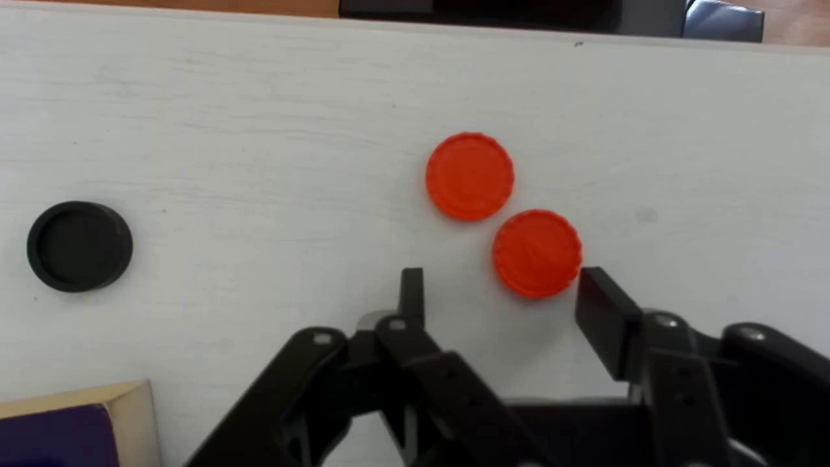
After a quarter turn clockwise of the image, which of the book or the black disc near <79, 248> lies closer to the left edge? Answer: the book
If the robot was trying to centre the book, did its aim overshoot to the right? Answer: yes
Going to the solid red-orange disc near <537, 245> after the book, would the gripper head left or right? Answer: right
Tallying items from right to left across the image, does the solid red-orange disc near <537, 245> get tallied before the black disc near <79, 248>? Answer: yes
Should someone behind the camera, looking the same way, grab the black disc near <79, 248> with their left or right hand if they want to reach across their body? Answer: right
